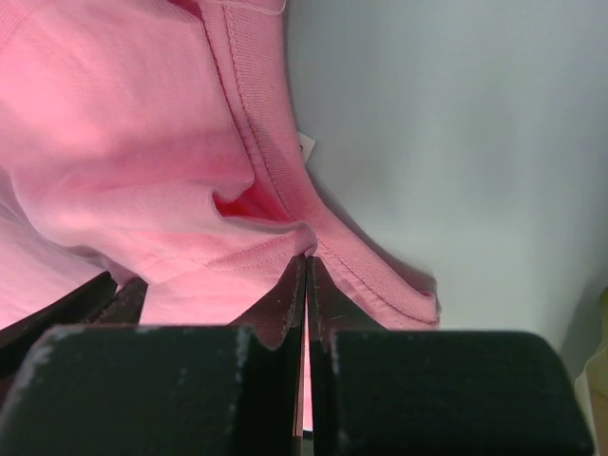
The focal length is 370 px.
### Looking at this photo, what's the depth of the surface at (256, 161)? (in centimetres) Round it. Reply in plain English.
From the lens, the surface at (256, 161) is about 15 centimeters away.

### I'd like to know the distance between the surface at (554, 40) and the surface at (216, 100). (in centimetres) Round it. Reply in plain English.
Taking depth into account, the surface at (554, 40) and the surface at (216, 100) are 12 centimeters apart.

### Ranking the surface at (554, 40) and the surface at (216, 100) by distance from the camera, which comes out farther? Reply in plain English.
Comparing how far the surface at (554, 40) and the surface at (216, 100) are from the camera, the farther is the surface at (216, 100).

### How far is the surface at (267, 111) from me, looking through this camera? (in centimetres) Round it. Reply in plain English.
The distance between the lens and the surface at (267, 111) is 14 centimeters.

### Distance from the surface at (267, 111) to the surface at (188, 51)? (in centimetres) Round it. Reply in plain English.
distance from the surface at (188, 51) to the surface at (267, 111) is roughly 4 centimeters

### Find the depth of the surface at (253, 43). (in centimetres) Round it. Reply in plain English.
The surface at (253, 43) sits 12 centimeters from the camera.

